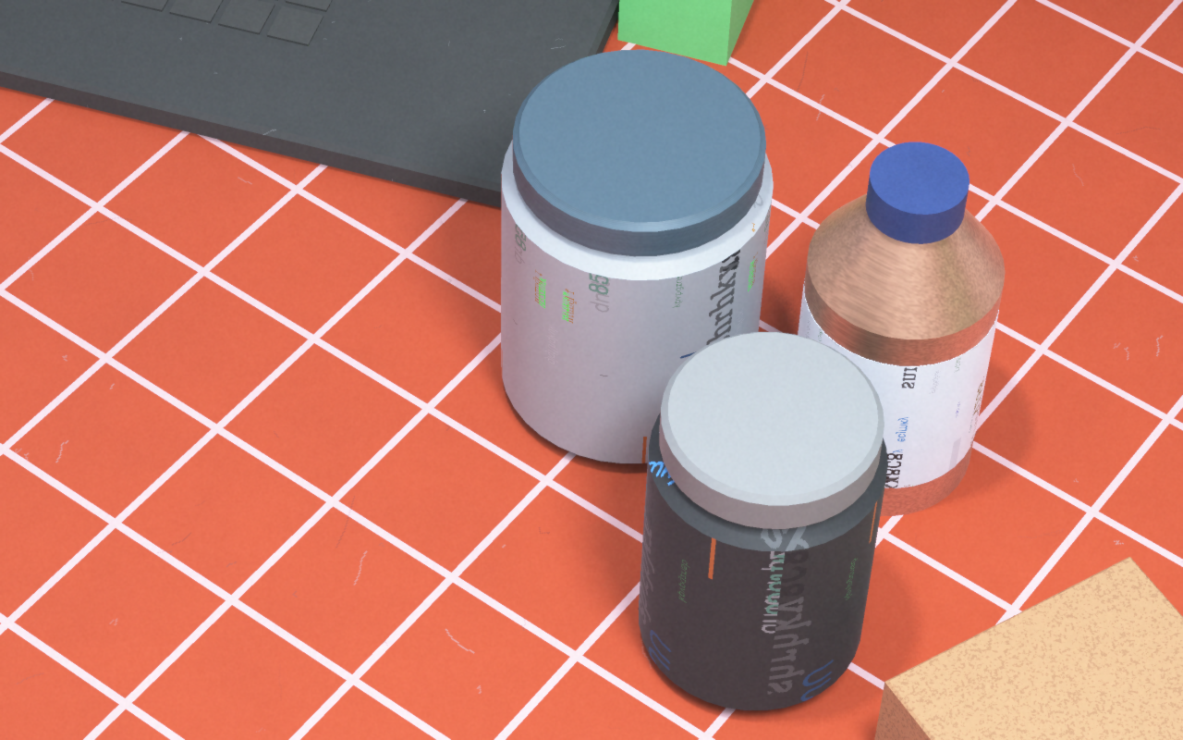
Q1. Of the two, the bottle at column 911, row 312 and the surface at column 162, row 28, which is closest to the camera?
a: the bottle at column 911, row 312
b: the surface at column 162, row 28
A1. a

Q2. Which one's nearer, the jar at column 761, row 520 or the surface at column 166, row 339?
a: the surface at column 166, row 339
b: the jar at column 761, row 520
A2. b

Q3. How far is the surface at column 985, row 689 from me, looking through this camera?
a: 89.7 centimeters
b: 173.9 centimeters
A3. a

Q4. From the camera, how far is the surface at column 1033, row 719?
a: 131.1 centimeters
b: 89.1 centimeters
A4. b

Q5. Say whether the surface at column 1132, row 625 sits closer to the lens than the surface at column 175, row 55 does.
a: No
b: Yes
A5. b

